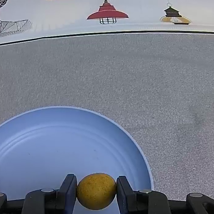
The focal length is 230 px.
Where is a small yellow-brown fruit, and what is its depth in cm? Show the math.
Position in the image: (95, 191)
Edge pixels: (96, 173), (96, 210)
Size in pixels = 210 - 173 = 37 px
Physical size ≈ 2.2 cm
Distance from the camera = focal length · physical size / size in pixels = 230 · 2.2 / 37 = 13.7 cm
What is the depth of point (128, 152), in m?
0.23
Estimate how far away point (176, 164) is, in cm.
23.9
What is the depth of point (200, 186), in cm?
22.2
